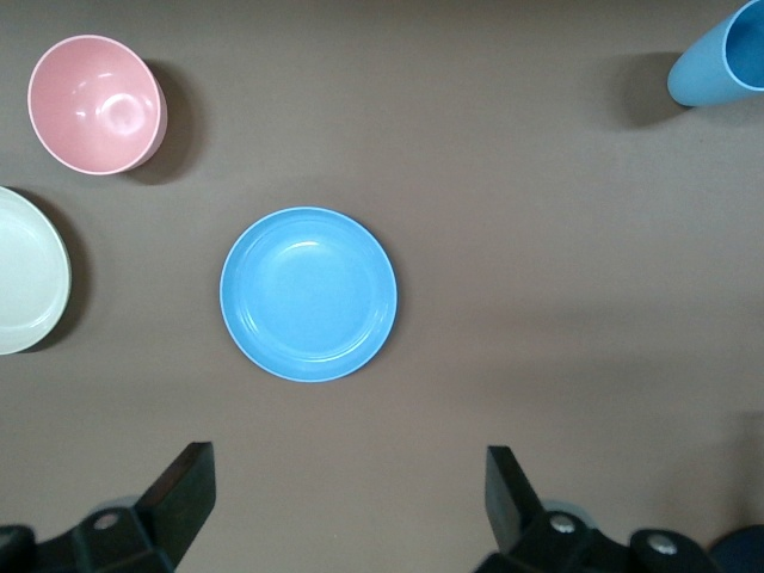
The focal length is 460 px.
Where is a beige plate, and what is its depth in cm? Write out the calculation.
Position in the image: (26, 271)
Endpoints: (35, 205), (35, 344)
Size in pixels = 344 - 205 = 139 px
Physical size ~ 15.9 cm
Depth = focal length * physical size / size in pixels = 460 * 15.9 / 139 = 52.6 cm
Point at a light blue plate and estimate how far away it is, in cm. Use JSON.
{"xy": [308, 294], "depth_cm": 53.2}
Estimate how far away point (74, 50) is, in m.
0.464
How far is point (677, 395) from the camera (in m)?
0.543
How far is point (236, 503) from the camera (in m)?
0.577
